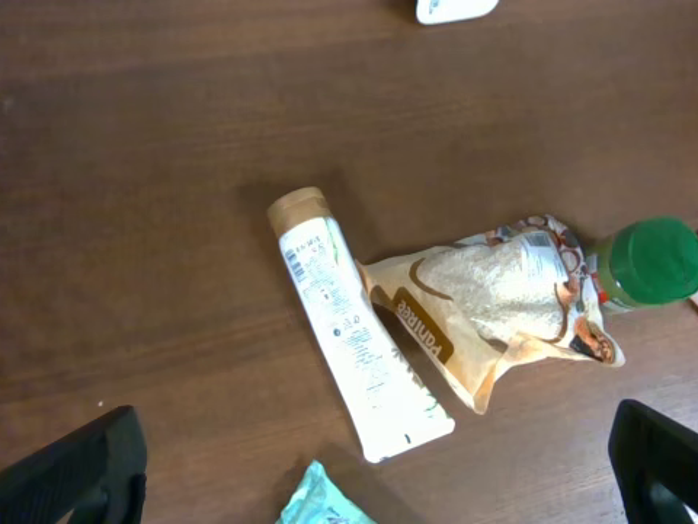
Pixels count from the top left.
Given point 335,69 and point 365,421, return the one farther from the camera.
From the camera's viewpoint, the farther of point 335,69 and point 365,421 is point 335,69.

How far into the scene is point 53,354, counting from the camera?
The distance between the lens and point 53,354 is 37.1 cm.

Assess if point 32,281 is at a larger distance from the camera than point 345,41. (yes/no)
no

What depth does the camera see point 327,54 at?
From the viewpoint of this photo, point 327,54 is 45.3 cm away.

